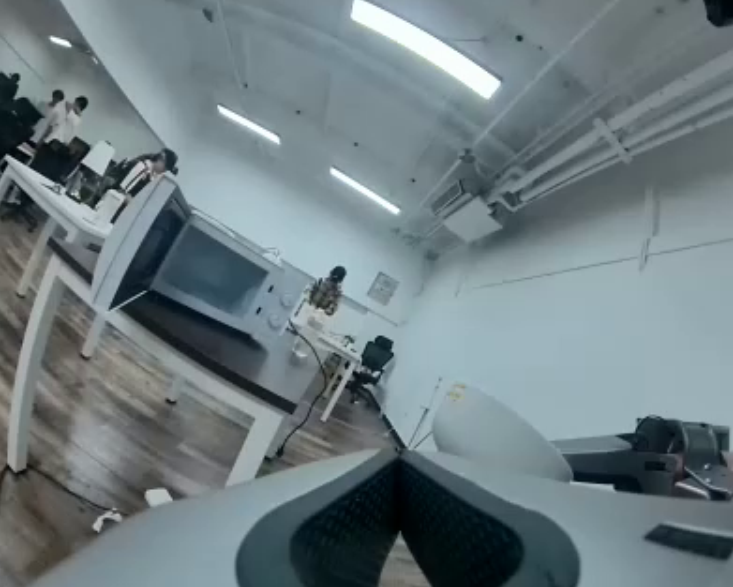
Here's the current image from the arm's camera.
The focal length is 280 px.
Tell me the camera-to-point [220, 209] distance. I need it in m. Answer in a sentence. Point [220, 209] lies at roughly 4.76 m from the camera.
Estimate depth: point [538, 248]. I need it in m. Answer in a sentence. The range from the camera to point [538, 248] is 2.50 m.
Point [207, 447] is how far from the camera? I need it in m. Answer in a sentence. Looking through the camera, point [207, 447] is about 1.35 m away.
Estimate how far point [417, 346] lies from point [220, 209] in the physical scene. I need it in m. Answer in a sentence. From point [220, 209] to point [417, 346] it is 4.10 m.
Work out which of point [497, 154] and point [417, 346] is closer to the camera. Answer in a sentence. Looking at point [497, 154] and point [417, 346], what sits nearer the lens is point [497, 154].
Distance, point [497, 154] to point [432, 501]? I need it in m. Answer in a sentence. The 3D distance between point [497, 154] and point [432, 501] comes to 3.54 m.
